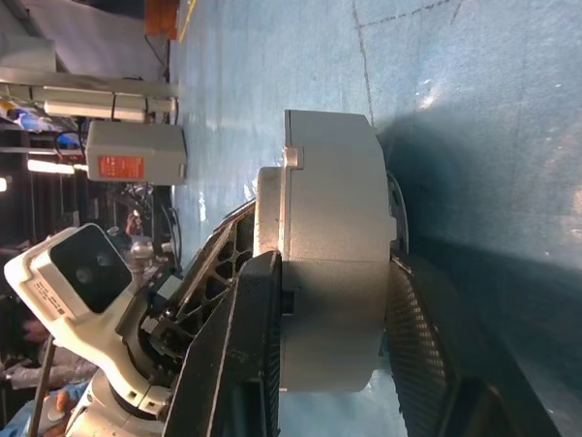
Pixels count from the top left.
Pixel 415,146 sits 12.4 centimeters from the camera.
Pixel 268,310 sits 7.1 centimeters from the camera.
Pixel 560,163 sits 8.1 centimeters from the camera.
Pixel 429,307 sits 6.9 centimeters from the camera.
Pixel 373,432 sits 14.3 centimeters from the camera.
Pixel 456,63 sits 10.7 centimeters from the camera.
